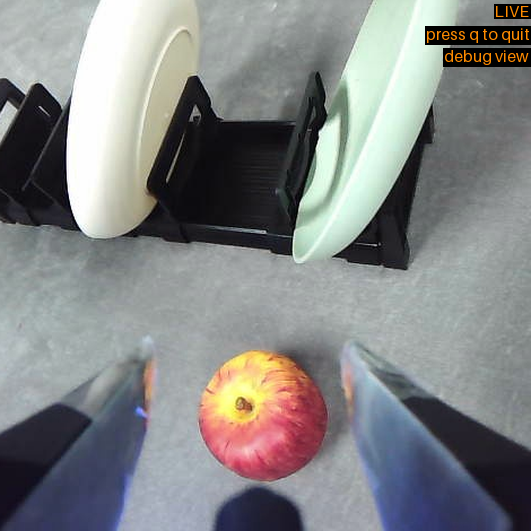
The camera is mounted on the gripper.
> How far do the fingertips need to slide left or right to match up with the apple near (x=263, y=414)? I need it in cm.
Right: 0.7cm.
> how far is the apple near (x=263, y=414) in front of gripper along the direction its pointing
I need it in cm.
11.0cm.
